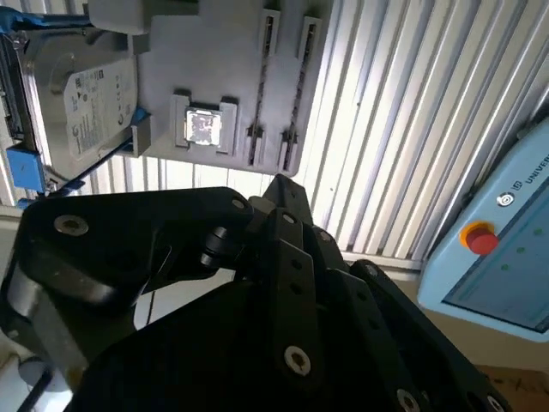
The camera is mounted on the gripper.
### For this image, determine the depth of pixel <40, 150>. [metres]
0.209 metres.

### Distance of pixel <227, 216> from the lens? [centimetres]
10.3 centimetres.

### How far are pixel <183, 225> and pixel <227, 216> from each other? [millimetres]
15 millimetres.

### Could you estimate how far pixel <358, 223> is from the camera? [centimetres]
41.6 centimetres.

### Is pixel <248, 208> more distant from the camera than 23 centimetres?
No.

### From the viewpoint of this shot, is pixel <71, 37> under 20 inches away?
Yes.

